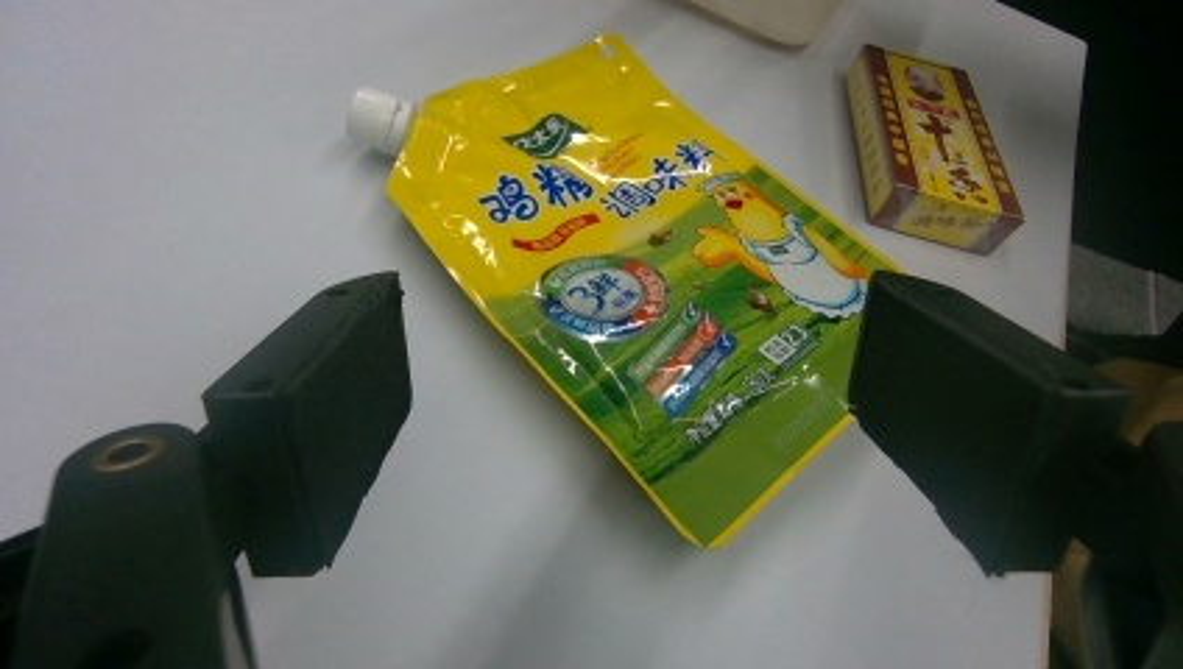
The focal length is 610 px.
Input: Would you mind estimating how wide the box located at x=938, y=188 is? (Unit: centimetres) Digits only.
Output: 6.3
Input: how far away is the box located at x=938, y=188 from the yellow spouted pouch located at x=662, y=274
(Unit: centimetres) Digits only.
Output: 14.3
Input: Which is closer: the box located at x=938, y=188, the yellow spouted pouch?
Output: yellow spouted pouch
